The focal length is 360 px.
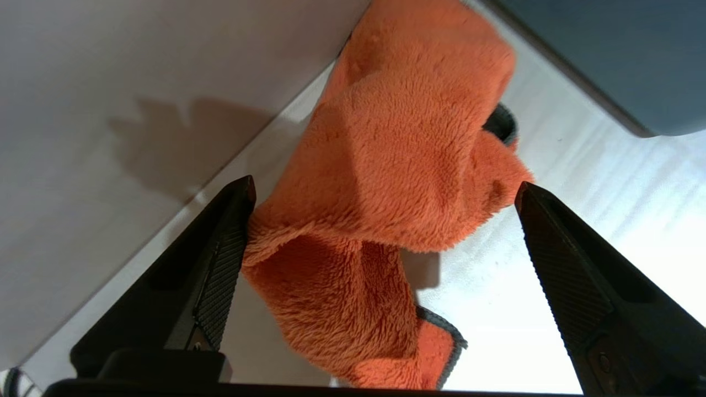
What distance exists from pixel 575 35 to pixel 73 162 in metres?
0.23

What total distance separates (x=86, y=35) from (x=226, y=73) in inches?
2.18

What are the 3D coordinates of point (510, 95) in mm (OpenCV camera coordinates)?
(89, -61, 201)

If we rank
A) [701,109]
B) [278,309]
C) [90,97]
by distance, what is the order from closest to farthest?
[90,97] < [278,309] < [701,109]

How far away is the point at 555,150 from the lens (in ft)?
0.65

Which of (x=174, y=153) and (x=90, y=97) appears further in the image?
(x=174, y=153)

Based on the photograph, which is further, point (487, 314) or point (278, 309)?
point (487, 314)

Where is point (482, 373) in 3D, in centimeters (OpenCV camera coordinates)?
(6.7, 8.8, 18.4)

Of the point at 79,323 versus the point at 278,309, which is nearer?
the point at 278,309

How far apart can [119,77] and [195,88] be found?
0.03m

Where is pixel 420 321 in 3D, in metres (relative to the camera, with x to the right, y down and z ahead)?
(0.033, 0.058, 0.175)

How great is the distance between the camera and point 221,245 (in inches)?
3.39

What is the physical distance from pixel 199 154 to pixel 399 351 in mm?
124

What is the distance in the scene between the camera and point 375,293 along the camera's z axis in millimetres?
147

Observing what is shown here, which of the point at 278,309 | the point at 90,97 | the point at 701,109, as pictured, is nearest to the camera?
the point at 90,97

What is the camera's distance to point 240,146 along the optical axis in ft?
0.63

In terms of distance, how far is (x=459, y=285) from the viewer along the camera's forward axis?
0.19 metres

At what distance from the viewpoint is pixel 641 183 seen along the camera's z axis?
0.20 meters

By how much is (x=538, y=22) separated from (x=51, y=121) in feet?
0.73

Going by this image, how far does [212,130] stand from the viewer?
6.17 inches

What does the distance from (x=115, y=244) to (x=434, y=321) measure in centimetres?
15.7

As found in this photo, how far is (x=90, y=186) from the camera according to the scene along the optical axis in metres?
0.12

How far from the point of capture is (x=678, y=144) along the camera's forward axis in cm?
20.0
